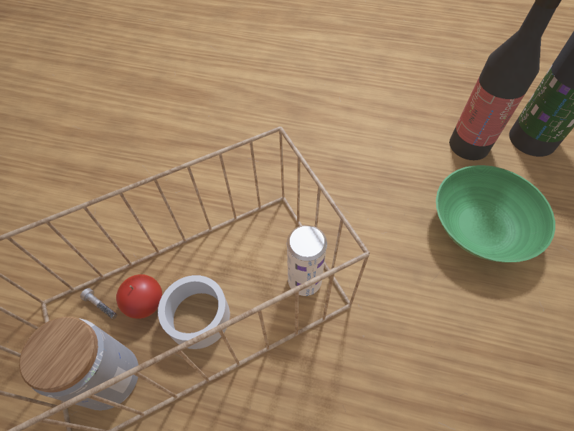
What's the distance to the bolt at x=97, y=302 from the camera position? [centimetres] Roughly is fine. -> 61
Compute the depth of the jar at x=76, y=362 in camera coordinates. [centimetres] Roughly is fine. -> 44
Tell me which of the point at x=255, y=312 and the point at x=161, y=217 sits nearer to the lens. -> point at x=255, y=312
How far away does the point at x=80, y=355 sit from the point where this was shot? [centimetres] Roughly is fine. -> 44
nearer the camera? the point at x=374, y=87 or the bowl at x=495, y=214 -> bowl at x=495, y=214
